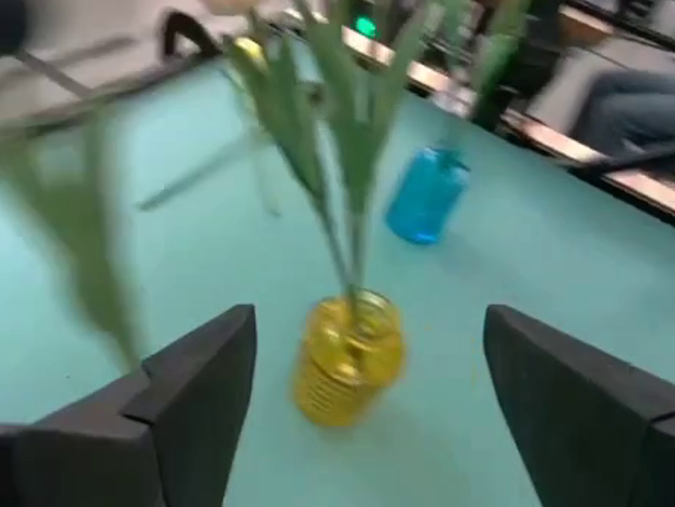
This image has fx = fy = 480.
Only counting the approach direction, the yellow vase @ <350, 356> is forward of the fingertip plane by 6.6 in.
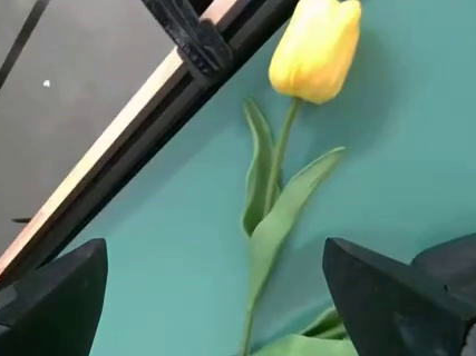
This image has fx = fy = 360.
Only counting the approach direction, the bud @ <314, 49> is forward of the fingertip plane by 2.8 in.
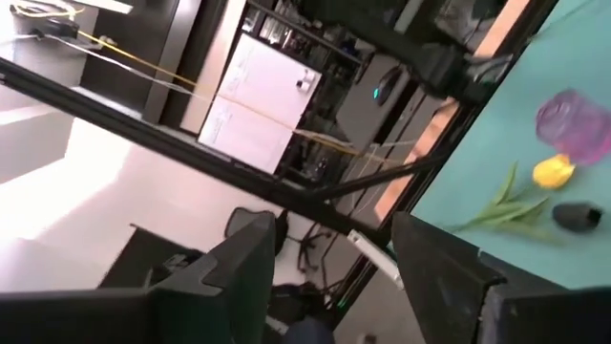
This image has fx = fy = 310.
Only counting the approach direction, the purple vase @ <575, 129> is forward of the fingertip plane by 10.0 in.
